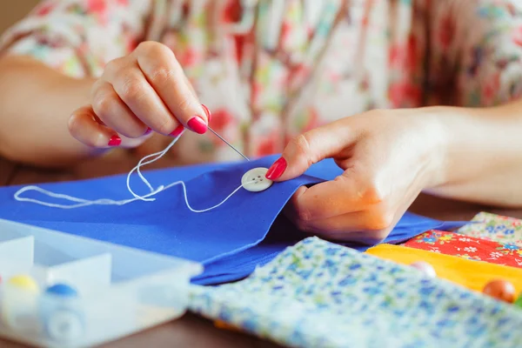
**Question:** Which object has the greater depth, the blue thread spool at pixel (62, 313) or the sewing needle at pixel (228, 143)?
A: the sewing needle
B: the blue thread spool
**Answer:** A

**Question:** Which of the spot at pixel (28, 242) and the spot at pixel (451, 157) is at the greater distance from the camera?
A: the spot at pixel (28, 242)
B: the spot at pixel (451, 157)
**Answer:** B

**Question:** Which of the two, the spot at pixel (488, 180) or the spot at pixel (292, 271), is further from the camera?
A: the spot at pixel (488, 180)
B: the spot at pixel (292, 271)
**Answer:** A

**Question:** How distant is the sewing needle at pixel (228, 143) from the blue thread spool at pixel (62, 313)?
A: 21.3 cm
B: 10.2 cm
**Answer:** A

